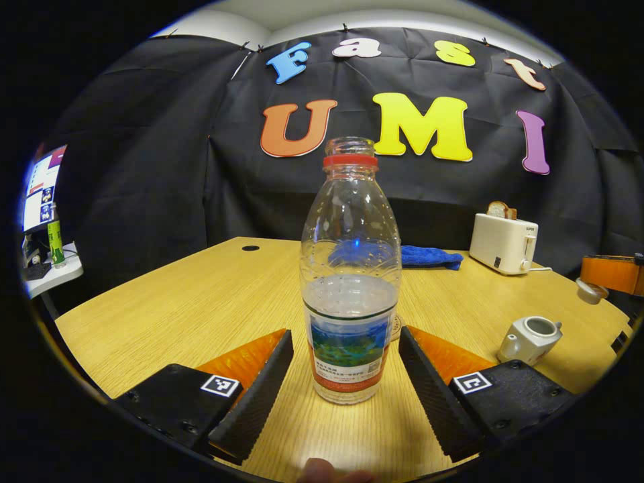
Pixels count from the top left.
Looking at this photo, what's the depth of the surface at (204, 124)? 670 millimetres.
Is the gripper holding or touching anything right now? The gripper's jaws are open on either side of a clear plastic bottle, but they don't appear to be gripping it.
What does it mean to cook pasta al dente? Cooked until still firm to the bite
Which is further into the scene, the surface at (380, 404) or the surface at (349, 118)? The surface at (349, 118).
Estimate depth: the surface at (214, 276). 419 millimetres.
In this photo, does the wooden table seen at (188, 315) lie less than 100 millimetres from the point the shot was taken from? No.
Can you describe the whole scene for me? A clear, uncapped plastic bottle with a colourful label stands on a light wooden table between two black and orange gripper jaws. Behind it are a blue cloth, a white toaster with bread in it and a pale mug off to the right. Colourful letters spelling "Fast UMI" hang on a black curtain at the back.
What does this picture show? It shows a wide-angle view of a gripper around a plastic bottle on a wooden table, with a toaster, a mug and colourful letters on a black backdrop.
